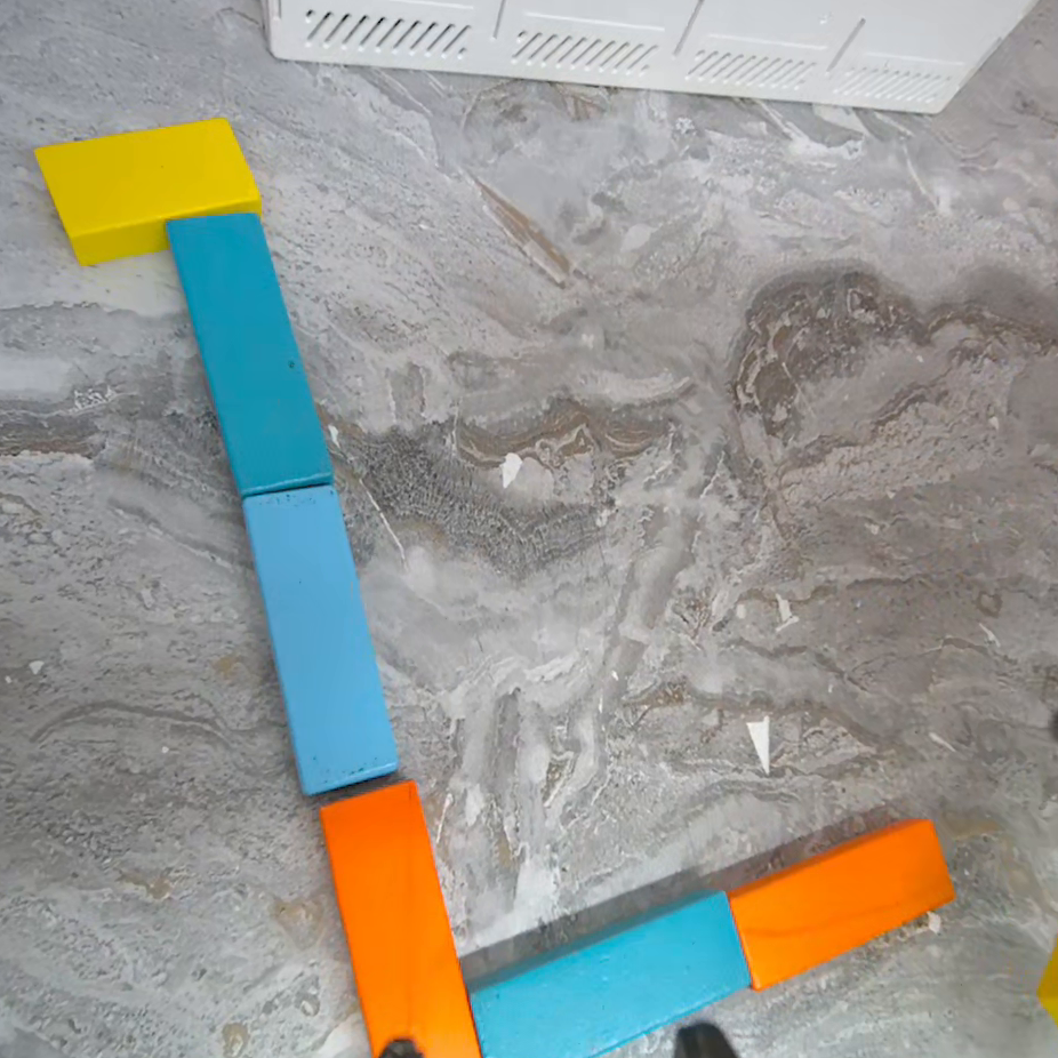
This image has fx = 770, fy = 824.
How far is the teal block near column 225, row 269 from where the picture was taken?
244 millimeters
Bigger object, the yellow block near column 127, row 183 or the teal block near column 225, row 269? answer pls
The teal block
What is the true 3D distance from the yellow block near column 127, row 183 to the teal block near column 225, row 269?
37 millimeters
